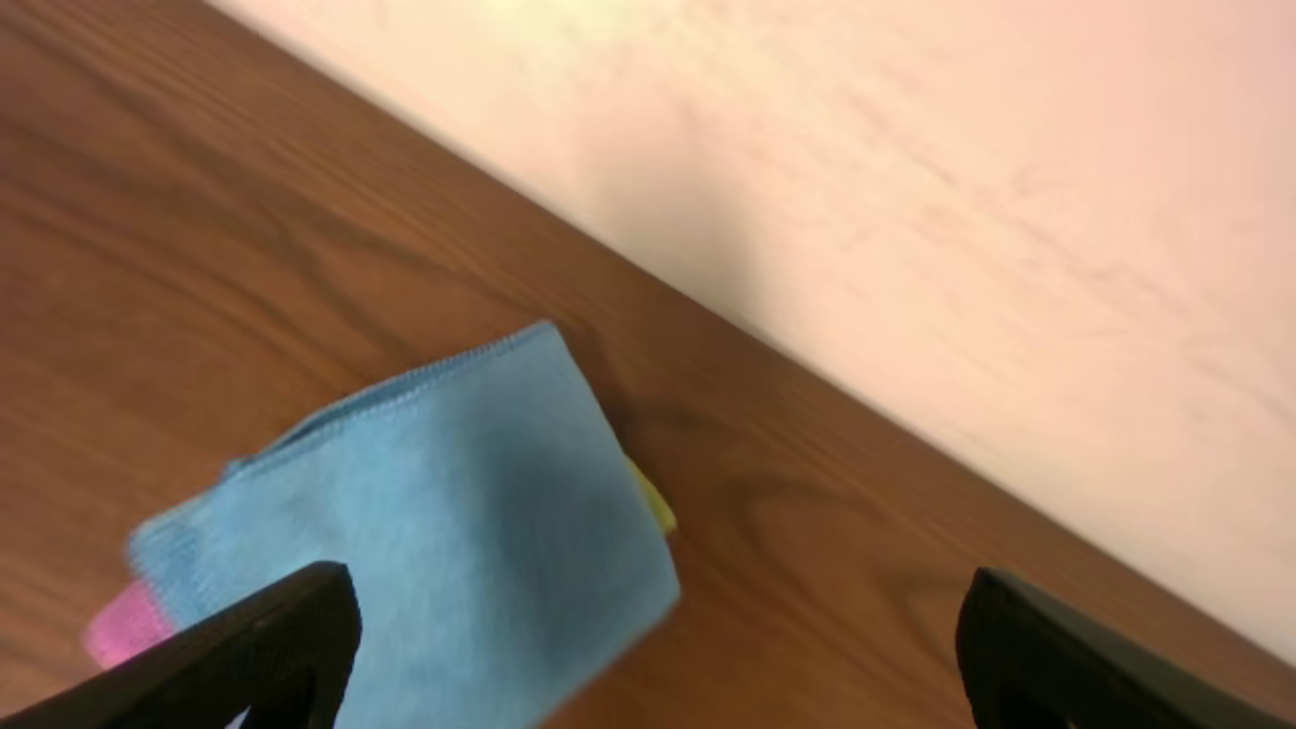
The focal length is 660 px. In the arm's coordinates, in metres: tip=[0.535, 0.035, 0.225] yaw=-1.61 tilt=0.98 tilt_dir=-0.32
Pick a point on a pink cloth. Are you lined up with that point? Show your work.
Pink cloth: pixel (128, 628)
Going straight down, the gripper lands at: (475, 652)
Gap right in the picture ~ -0.105 m
Gap up in the picture ~ 0.005 m
Picture right, in the arm's axes = (cos(yaw), sin(yaw)) = (cos(-1.61), sin(-1.61)) = (-0.039, -0.999)
Picture up, in the arm's axes = (-sin(yaw), cos(yaw)) = (0.999, -0.039)
Move = gap right * picture right + gap up * picture up = -0.105 * (-0.039, -0.999) + 0.005 * (0.999, -0.039) = (0.009, 0.105) m
New position = tip + move = (0.535, 0.035) + (0.009, 0.105) = (0.544, 0.140) m
Length of the move = sqrt(0.009**2 + 0.105**2) = 0.105 m
Lined up (within 0.02 m)? 0.105 >= 0.02, so no
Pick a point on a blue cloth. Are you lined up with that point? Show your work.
Blue cloth: pixel (452, 482)
Going straight down, the gripper lands at: (475, 652)
Gap right in the picture ~ -0.017 m
Gap up in the picture ~ 0.054 m
Picture right, in the arm's axes = (cos(yaw), sin(yaw)) = (cos(-1.61), sin(-1.61)) = (-0.039, -0.999)
Picture up, in the arm's axes = (-sin(yaw), cos(yaw)) = (0.999, -0.039)
Move = gap right * picture right + gap up * picture up = -0.017 * (-0.039, -0.999) + 0.054 * (0.999, -0.039) = (0.055, 0.015) m
New position = tip + move = (0.535, 0.035) + (0.055, 0.015) = (0.590, 0.050) m
Length of the move = sqrt(0.055**2 + 0.015**2) = 0.057 m
Lined up (within 0.02 m)? 0.057 >= 0.02, so no
